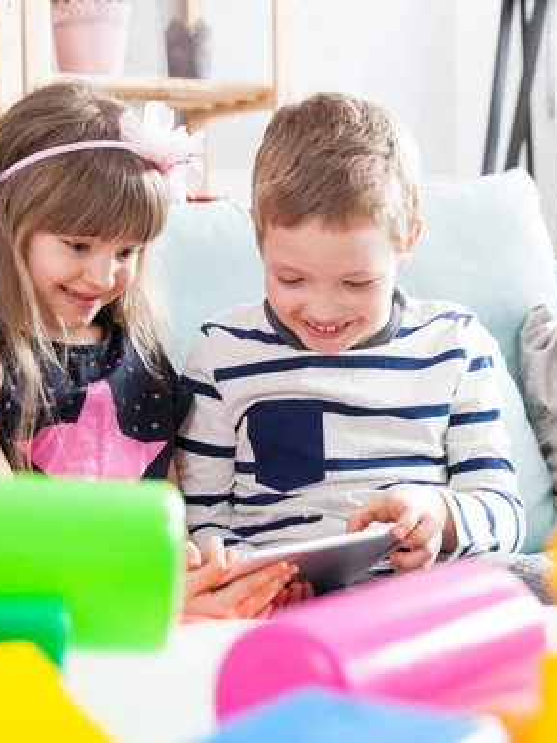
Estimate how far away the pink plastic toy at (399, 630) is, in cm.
46.7
